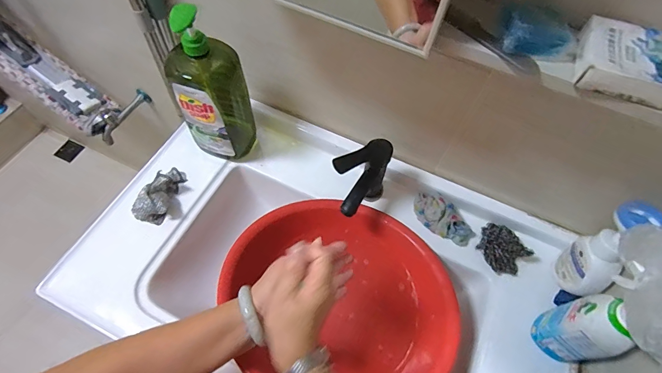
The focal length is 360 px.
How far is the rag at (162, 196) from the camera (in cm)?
66.0
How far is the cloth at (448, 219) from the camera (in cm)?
65.4
